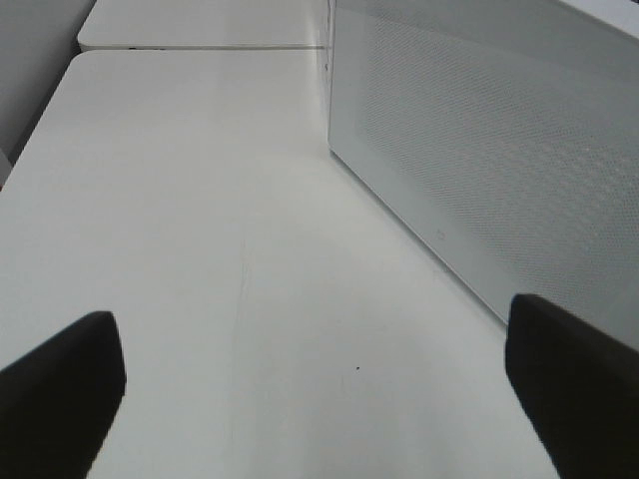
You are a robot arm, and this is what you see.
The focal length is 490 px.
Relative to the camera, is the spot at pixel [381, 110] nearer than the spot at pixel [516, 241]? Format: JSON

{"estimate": false}

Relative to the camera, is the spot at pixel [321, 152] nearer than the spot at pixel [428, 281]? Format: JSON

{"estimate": false}

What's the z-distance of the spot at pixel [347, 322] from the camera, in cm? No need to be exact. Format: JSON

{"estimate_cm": 41}

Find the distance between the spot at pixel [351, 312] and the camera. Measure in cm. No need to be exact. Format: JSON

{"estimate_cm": 42}

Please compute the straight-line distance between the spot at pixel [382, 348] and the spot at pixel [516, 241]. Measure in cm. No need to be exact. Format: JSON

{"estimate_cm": 13}

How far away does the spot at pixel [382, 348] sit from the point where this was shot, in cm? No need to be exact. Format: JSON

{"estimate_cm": 39}

